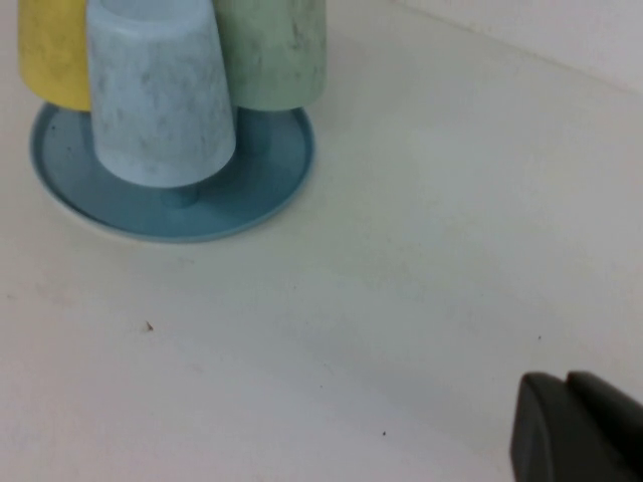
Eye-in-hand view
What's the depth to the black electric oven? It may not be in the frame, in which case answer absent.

absent

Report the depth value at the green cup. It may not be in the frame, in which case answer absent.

0.362m.

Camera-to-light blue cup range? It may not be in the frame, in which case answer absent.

0.314m.

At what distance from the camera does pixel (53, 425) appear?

0.303m.

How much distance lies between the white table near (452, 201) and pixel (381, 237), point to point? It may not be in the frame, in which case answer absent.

0.065m.

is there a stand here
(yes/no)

Yes.

